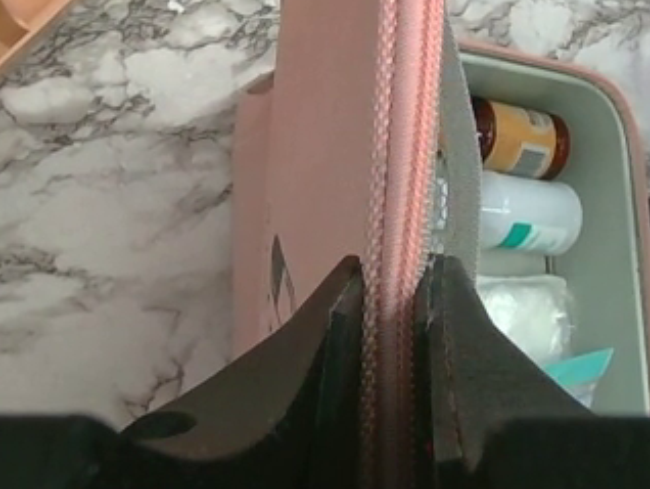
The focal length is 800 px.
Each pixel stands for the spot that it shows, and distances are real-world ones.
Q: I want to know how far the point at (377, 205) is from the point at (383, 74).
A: 2.1cm
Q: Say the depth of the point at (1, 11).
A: 34.5cm
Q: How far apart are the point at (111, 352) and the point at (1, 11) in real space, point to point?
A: 15.8cm
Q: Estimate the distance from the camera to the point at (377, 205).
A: 12.6cm
